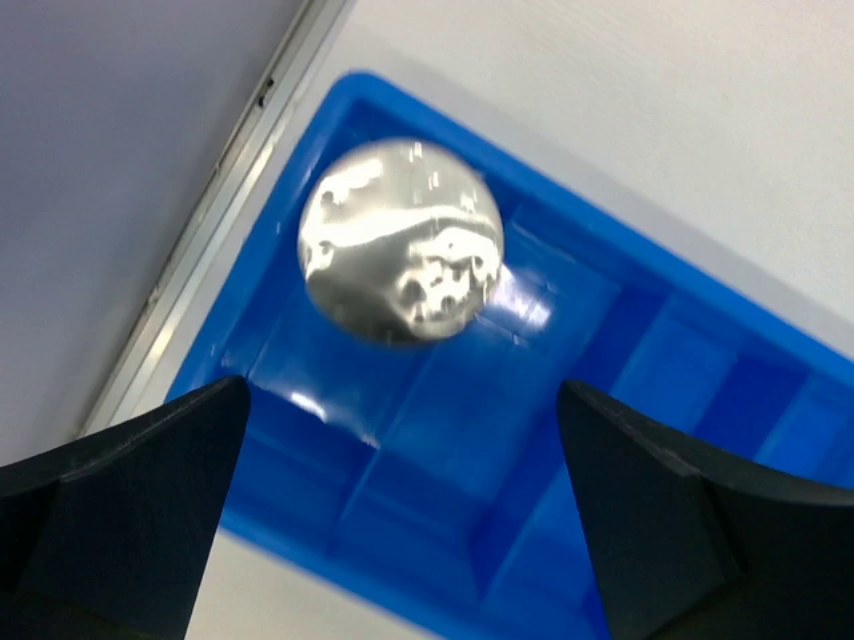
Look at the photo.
(1) In this image, is the blue tray at (x=441, y=535) less than 10 cm from the tips of the fingers?
Solution: no
(2) Fingertips to the silver-lidded condiment bottle at (x=402, y=240), what's the distance (cm)? Number only.
Solution: 4.2
